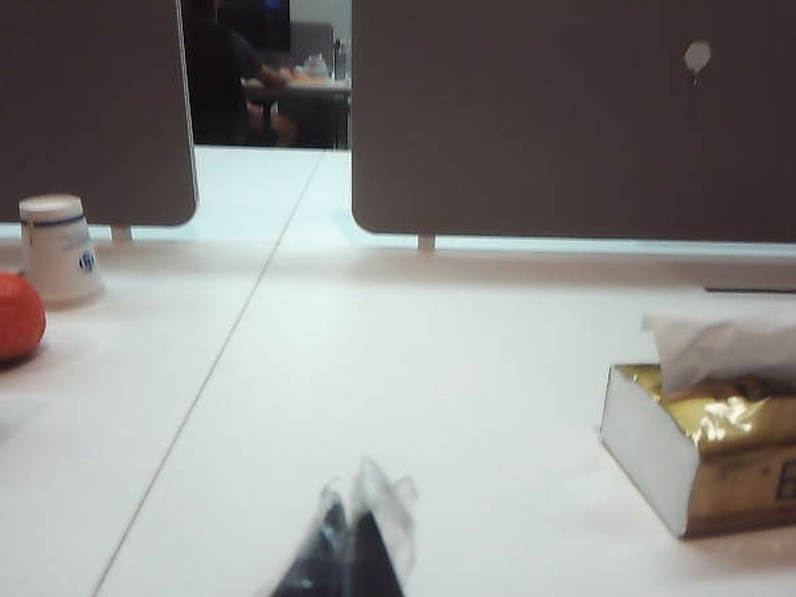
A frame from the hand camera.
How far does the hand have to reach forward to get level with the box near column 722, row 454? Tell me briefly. Approx. 175 millimetres.
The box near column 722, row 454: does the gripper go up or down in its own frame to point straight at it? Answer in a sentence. It's down.
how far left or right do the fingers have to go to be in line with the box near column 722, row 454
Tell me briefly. Probably 177 millimetres right.
